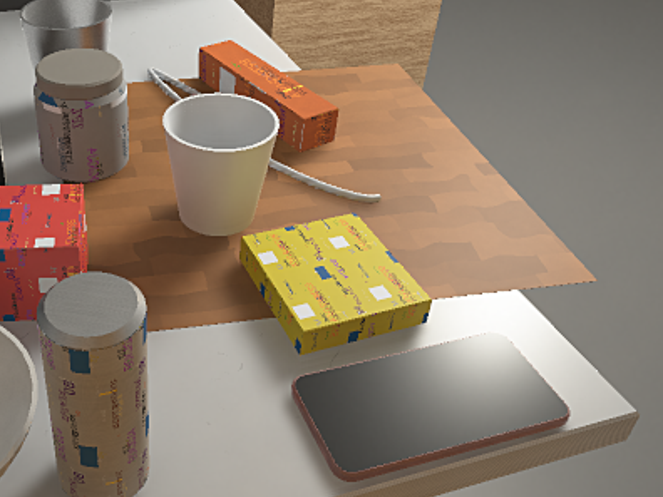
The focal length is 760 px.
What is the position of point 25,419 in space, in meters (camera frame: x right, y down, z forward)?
(-0.170, 0.096, 0.408)

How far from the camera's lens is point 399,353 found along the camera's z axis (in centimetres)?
53.5

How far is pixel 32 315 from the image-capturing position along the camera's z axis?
512mm

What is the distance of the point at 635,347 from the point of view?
5.230 feet

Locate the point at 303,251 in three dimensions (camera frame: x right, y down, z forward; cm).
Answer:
(-2.2, 0.2, 58.1)

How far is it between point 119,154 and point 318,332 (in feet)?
0.850

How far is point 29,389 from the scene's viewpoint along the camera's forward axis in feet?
1.373

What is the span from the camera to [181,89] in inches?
31.66

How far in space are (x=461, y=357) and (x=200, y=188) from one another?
0.221 meters

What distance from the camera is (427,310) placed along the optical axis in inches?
22.22

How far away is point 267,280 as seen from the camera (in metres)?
0.555

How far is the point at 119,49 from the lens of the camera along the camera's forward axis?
34.24 inches
